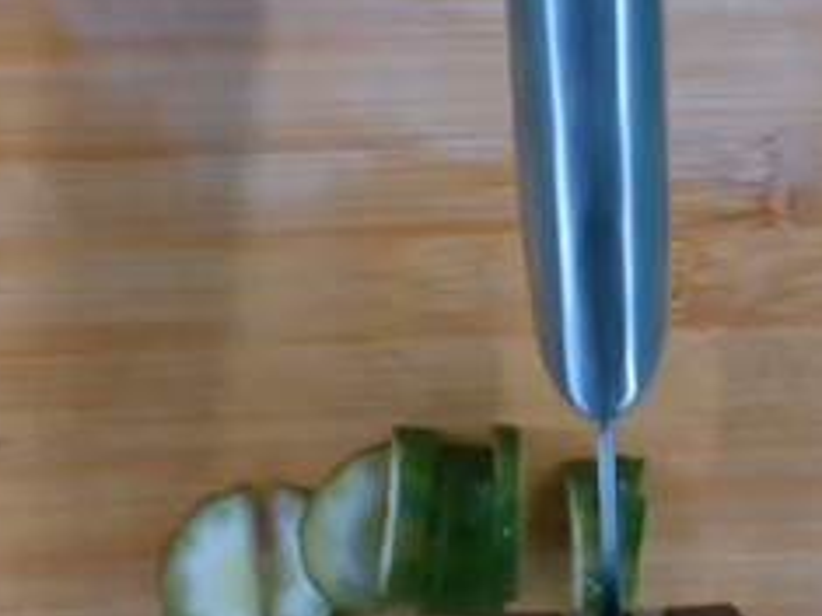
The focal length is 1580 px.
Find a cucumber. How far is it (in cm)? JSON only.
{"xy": [348, 516], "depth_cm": 30.9}
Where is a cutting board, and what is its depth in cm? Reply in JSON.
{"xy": [82, 194], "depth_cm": 31.0}
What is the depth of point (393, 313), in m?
0.314
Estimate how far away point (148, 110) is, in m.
0.310
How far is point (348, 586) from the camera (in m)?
0.308
